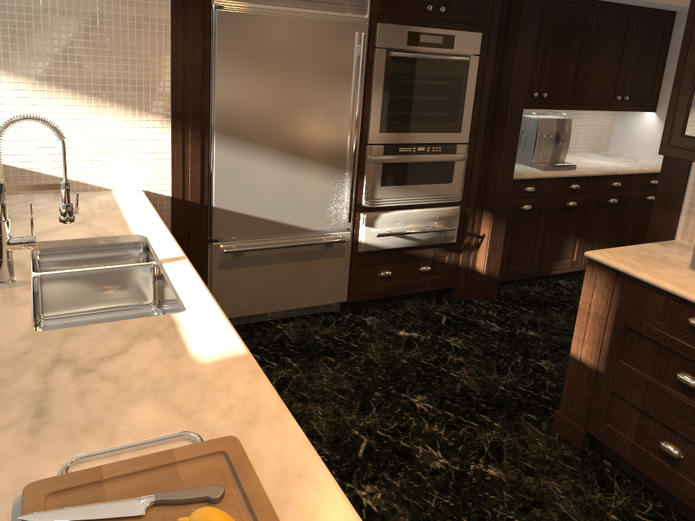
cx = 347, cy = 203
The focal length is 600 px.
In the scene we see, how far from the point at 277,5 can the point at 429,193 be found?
152 centimetres

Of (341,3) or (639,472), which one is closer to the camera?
(639,472)

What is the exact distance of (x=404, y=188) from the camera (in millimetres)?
3804

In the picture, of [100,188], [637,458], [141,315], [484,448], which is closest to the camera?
[141,315]

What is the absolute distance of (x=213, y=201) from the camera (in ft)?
10.8

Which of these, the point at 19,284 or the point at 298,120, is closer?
the point at 19,284

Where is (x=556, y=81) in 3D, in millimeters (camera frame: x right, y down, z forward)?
(1582, -926, 4542)

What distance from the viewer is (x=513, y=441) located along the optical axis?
9.07 feet

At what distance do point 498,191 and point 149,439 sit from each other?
3259 mm

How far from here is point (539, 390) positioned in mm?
3204

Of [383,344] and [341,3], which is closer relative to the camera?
[341,3]

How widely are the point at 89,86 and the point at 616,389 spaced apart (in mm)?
2753

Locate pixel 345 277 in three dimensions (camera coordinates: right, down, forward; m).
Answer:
(-0.01, 0.47, 3.81)

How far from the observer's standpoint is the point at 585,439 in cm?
273

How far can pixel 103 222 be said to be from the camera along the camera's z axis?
2.53 m

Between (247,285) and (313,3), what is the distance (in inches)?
64.8

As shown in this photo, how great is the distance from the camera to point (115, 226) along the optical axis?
97.7 inches

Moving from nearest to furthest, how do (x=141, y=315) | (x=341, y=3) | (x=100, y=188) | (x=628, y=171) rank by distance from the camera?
(x=141, y=315) → (x=100, y=188) → (x=341, y=3) → (x=628, y=171)

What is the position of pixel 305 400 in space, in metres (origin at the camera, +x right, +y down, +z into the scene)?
(-0.21, 0.97, 2.95)

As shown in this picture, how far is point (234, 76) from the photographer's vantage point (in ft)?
10.3

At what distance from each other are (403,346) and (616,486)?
136 cm

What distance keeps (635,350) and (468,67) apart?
2.03 meters

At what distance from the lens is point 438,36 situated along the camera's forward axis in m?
3.65
